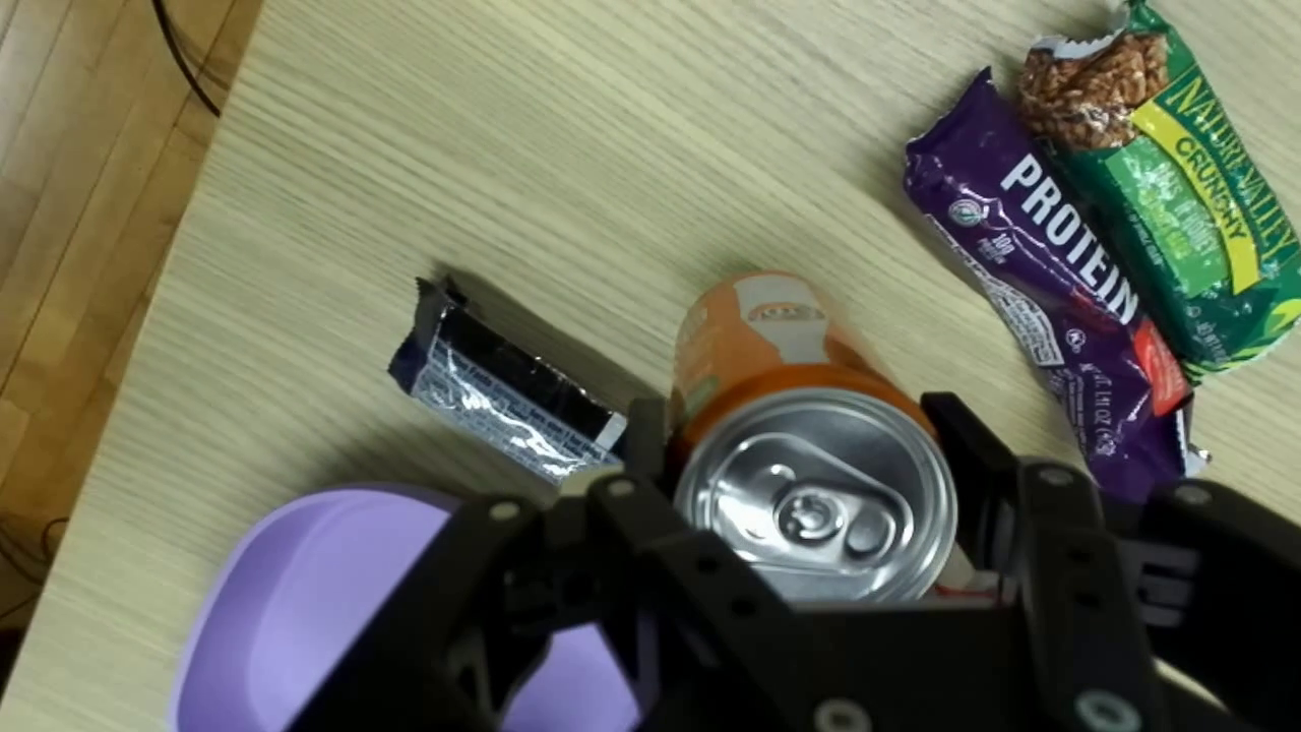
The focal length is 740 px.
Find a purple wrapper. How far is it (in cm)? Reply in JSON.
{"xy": [987, 194], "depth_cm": 21.7}
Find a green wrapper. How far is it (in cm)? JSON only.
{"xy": [1122, 108], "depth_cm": 20.9}
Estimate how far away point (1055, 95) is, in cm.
21.5
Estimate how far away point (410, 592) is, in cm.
9.6
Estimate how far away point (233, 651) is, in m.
0.303
